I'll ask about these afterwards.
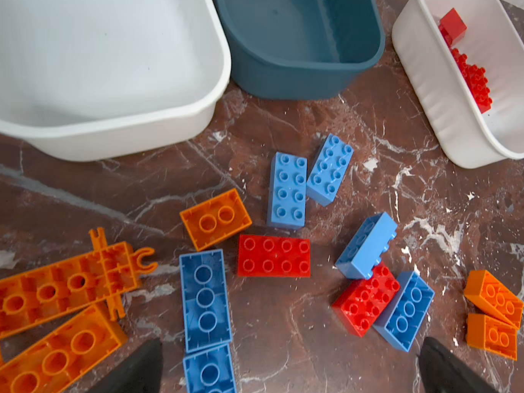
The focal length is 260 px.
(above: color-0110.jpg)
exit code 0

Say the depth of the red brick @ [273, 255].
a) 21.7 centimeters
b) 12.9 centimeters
a
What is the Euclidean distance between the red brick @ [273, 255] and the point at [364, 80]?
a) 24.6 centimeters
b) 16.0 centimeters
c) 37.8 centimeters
a
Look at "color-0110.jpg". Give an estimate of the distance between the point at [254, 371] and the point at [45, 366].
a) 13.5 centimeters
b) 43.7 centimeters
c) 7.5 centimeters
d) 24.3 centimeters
a
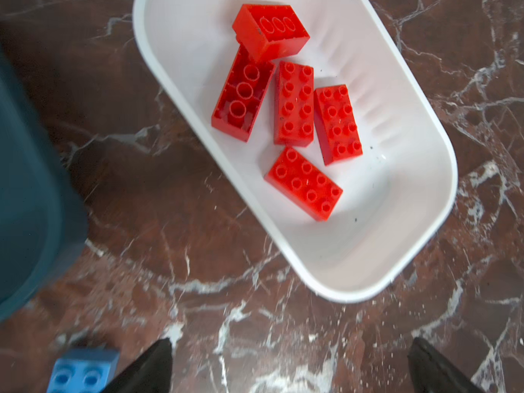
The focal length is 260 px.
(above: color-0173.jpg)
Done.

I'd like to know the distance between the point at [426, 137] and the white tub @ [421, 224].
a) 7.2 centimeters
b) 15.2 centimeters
a
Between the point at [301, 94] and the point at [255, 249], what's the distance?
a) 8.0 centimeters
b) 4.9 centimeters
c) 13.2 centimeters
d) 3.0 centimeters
c
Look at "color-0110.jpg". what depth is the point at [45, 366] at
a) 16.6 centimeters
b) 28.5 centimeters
a
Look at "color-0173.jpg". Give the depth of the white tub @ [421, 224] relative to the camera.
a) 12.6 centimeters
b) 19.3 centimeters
b
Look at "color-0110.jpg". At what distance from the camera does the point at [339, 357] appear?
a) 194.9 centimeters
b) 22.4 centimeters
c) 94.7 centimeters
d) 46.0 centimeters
b
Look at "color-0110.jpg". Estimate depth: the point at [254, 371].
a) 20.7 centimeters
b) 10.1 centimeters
a
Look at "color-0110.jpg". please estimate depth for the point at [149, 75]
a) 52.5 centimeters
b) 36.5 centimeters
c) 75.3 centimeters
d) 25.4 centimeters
d
